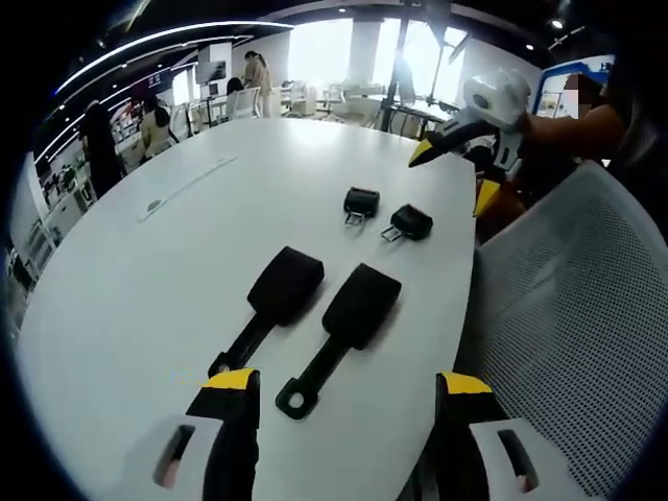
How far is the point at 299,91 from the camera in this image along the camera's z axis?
9.637ft

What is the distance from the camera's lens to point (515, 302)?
183mm

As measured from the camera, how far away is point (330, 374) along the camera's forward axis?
0.573ft

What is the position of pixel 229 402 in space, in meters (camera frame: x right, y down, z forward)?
(-0.046, 0.055, 0.068)

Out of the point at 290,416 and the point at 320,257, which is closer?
the point at 290,416

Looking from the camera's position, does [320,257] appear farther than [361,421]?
Yes

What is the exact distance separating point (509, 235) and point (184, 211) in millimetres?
507

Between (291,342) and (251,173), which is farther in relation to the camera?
(251,173)

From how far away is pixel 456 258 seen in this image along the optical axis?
0.278m

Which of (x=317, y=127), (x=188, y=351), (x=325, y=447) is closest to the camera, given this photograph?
(x=325, y=447)

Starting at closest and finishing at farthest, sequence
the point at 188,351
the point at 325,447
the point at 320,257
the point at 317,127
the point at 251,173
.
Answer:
the point at 325,447
the point at 188,351
the point at 320,257
the point at 251,173
the point at 317,127

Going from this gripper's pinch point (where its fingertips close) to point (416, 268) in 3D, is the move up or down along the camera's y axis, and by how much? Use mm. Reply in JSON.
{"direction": "up", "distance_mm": 54}

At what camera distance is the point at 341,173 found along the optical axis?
399 mm

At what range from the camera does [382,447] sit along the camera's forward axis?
5.24 inches

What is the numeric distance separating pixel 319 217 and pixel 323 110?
4054 mm

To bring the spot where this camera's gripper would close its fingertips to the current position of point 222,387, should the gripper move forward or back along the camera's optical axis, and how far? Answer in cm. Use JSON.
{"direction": "back", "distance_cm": 3.9}

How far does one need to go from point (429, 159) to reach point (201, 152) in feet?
1.974

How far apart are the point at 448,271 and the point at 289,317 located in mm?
198

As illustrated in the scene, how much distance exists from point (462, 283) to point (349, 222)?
172 millimetres

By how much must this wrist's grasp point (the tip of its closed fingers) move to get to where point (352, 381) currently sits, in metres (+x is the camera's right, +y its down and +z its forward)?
(0.004, 0.041, 0.056)

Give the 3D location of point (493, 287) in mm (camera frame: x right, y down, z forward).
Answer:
(184, 27, 227)

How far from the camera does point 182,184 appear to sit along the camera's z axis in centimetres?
36.6

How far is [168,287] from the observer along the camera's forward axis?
208mm

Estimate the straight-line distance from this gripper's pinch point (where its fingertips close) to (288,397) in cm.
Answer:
7.8

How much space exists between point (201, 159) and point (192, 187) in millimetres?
170

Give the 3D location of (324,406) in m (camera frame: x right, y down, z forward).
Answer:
(-0.016, 0.116, 0.155)

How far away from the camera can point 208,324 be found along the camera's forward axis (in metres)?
0.191
